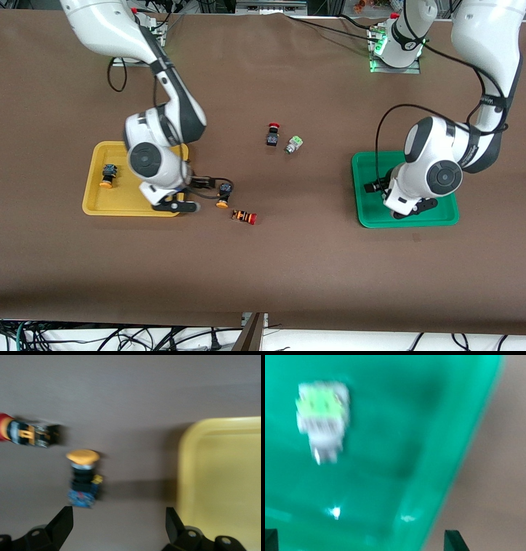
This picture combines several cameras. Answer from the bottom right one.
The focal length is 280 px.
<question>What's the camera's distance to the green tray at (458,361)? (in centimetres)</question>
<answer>22.4 centimetres.</answer>
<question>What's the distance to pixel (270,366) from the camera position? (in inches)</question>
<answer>9.2 inches.</answer>
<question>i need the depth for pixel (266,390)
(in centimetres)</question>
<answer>24.4 centimetres.</answer>
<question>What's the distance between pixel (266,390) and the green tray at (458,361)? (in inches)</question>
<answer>6.7 inches.</answer>
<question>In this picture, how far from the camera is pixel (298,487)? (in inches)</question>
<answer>11.5 inches.</answer>
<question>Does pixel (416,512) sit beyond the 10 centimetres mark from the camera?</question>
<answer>Yes.</answer>
